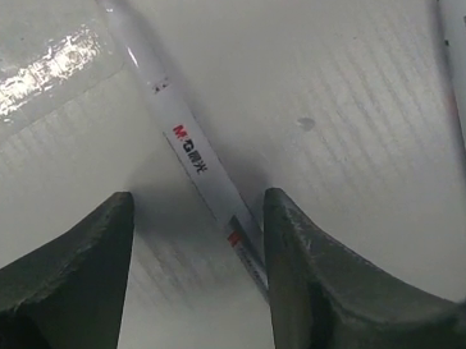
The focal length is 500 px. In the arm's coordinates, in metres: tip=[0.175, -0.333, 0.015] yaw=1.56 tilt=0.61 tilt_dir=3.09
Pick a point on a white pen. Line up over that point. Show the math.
White pen: at (186, 137)
Spot straight below the gripper: (197, 199)
Gap right in the image ~ -0.003 m
Gap up in the image ~ 0.019 m
Image right, in the arm's axes = (cos(yaw), sin(yaw)) = (cos(1.56), sin(1.56)) = (0.011, 1.000)
Image up, in the arm's axes = (-sin(yaw), cos(yaw)) = (-1.000, 0.011)
Move = gap right * image right + gap up * image up = -0.003 * (0.011, 1.000) + 0.019 * (-1.000, 0.011) = (-0.019, -0.003) m
New position = tip + move = (0.175, -0.333) + (-0.019, -0.003) = (0.156, -0.336) m
Length of the move = sqrt((-0.019)**2 + (-0.003)**2) = 0.019 m
Lined up to begin with (within 0.02 m)? 0.019 < 0.02, so yes
